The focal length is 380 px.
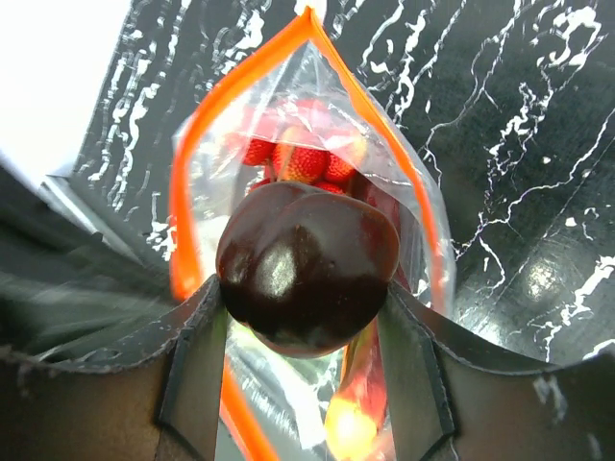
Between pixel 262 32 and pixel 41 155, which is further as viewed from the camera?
pixel 41 155

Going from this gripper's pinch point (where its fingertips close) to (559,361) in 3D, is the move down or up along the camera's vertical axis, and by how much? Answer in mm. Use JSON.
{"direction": "down", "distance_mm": 73}

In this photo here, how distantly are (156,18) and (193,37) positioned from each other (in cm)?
8.3

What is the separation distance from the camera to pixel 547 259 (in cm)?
27.7

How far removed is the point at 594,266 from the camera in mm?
263

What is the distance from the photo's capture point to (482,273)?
298 mm

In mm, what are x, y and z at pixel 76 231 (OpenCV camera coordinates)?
(-87, -1, 137)

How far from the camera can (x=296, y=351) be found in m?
0.12

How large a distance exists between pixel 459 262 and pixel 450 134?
0.11 meters

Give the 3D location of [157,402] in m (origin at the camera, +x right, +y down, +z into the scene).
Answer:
(-0.027, 0.029, 0.065)

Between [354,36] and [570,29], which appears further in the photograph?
[354,36]

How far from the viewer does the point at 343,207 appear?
0.12 m

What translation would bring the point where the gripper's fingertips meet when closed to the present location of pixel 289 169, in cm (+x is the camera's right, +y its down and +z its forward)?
(-1.3, -6.3, 10.6)

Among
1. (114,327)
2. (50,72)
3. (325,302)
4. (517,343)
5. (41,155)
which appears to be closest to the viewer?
(325,302)

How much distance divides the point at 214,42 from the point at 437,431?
474 millimetres

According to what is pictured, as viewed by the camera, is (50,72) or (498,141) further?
(50,72)

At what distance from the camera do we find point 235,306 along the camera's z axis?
125 mm

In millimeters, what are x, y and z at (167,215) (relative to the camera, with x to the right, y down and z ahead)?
(-182, -24, 477)

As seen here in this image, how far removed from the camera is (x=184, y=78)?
46.6cm

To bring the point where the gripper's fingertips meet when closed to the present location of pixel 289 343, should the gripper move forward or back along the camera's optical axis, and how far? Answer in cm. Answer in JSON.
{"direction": "back", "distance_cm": 2.8}

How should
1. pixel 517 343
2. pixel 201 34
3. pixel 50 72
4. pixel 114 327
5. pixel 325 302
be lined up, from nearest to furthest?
pixel 325 302 → pixel 114 327 → pixel 517 343 → pixel 201 34 → pixel 50 72

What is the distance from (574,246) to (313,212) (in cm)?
24.0

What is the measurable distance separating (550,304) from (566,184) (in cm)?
8.9

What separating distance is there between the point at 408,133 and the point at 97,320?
0.28 metres

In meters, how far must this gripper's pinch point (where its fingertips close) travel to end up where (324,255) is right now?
0.04

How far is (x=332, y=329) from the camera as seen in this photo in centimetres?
12.1

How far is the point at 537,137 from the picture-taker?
281mm
